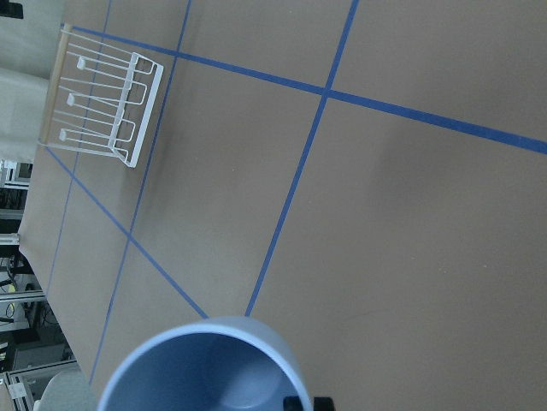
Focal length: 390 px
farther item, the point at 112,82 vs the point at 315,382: The point at 112,82
